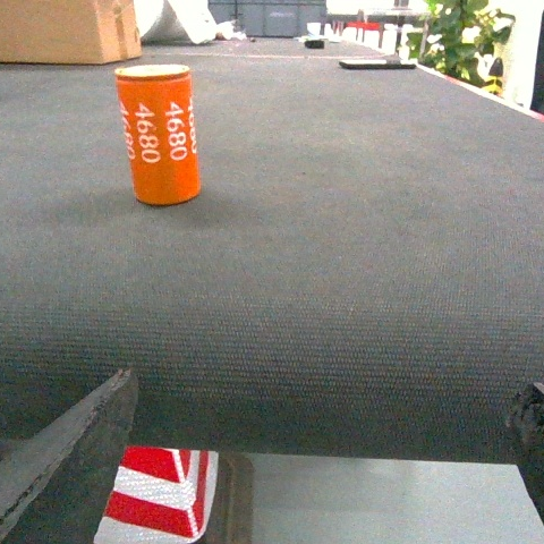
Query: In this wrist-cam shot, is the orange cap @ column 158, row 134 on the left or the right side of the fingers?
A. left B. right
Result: A
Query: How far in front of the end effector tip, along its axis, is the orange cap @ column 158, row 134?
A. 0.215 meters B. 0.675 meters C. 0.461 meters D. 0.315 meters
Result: A
